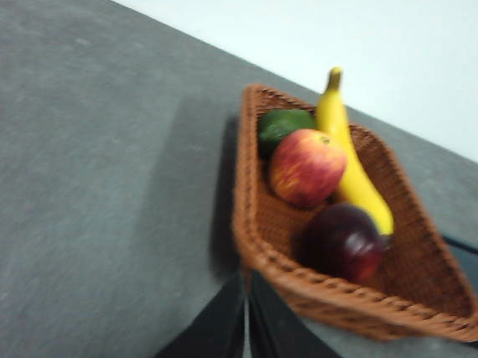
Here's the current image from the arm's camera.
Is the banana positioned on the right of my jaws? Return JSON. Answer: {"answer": true}
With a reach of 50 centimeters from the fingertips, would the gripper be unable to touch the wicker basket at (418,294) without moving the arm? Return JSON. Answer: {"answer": false}
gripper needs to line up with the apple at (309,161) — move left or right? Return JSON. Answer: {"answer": "right"}
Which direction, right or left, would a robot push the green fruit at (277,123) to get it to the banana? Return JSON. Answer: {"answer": "right"}
